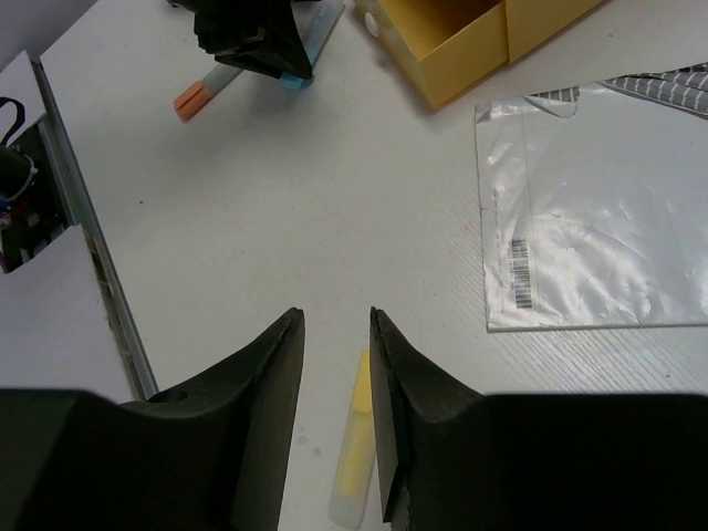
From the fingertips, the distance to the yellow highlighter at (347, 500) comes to 20.4 centimeters.
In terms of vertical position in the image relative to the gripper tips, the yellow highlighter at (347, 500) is further down.
